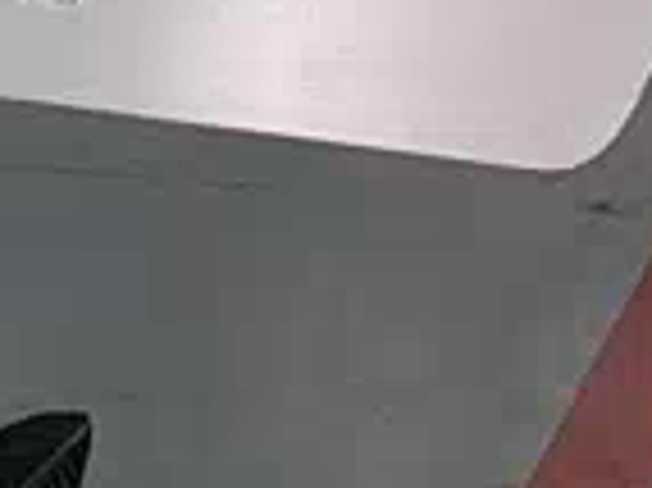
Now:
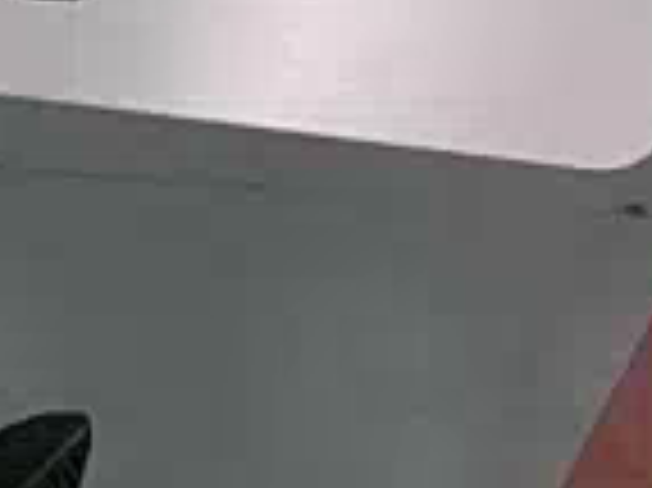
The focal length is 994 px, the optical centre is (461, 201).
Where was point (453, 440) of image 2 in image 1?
[420, 432]
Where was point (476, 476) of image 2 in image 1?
[442, 468]
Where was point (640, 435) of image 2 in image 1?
[606, 429]
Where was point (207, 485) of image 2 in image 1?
[173, 474]
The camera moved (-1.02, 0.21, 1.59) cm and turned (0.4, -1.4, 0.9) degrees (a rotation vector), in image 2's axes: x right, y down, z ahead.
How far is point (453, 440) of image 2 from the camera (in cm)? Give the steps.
Match in image 1: (420, 432)
Lens distortion: small
Corrected for the turn = (420, 432) rotated by (-0.4, 1.4, -0.9) degrees = (448, 440)
Shift in x = 448 - 453 = -5 px, too small to triangulate
Depth by eye ≈ 202.8 cm
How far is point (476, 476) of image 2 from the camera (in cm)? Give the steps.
Match in image 1: (442, 468)
Lens distortion: small
Corrected for the turn = (442, 468) rotated by (-0.4, 1.4, -0.9) degrees = (471, 475)
Shift in x = 471 - 476 = -5 px, too small to triangulate
Depth by eye ≈ 217.4 cm
